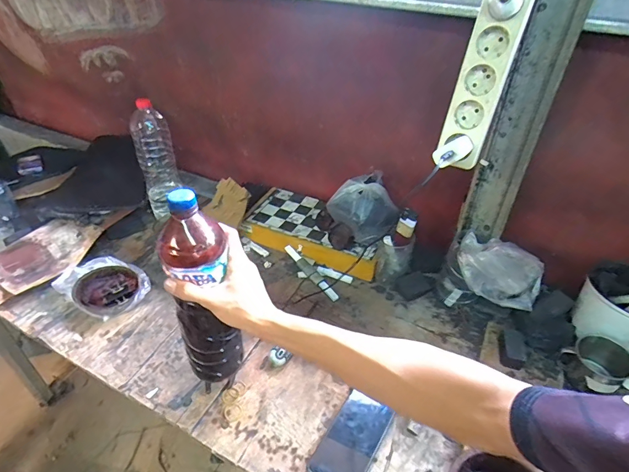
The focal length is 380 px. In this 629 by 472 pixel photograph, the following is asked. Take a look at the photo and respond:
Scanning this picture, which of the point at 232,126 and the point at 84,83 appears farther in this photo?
the point at 84,83

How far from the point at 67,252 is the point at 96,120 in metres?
0.650

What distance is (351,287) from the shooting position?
84.3 cm

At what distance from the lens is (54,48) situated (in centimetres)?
109.7

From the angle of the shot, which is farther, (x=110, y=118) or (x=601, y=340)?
(x=110, y=118)

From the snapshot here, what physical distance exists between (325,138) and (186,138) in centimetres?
48.2

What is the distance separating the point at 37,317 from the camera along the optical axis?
0.746 metres

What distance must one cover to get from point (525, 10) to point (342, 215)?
0.484 meters

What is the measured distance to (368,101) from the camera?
760mm

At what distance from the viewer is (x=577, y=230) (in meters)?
0.738

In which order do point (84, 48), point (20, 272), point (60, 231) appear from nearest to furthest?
point (20, 272) → point (60, 231) → point (84, 48)

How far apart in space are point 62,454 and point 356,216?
1278mm

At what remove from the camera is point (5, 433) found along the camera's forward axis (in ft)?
4.269

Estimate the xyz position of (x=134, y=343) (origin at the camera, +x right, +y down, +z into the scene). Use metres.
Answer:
(-0.339, 0.203, 0.716)

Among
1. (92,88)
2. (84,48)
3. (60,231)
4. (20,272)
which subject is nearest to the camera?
(20,272)

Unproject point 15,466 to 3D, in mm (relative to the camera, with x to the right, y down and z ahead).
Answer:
(-961, 740, 1219)

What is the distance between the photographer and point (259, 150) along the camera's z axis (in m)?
0.965

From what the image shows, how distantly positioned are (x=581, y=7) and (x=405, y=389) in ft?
1.686

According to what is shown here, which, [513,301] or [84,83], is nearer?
[513,301]

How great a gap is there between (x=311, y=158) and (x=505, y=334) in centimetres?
54.9

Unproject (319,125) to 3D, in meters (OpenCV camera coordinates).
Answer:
(0.011, -0.237, 0.817)

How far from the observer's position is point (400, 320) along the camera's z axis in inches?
29.90

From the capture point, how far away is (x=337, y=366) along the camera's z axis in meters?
0.422
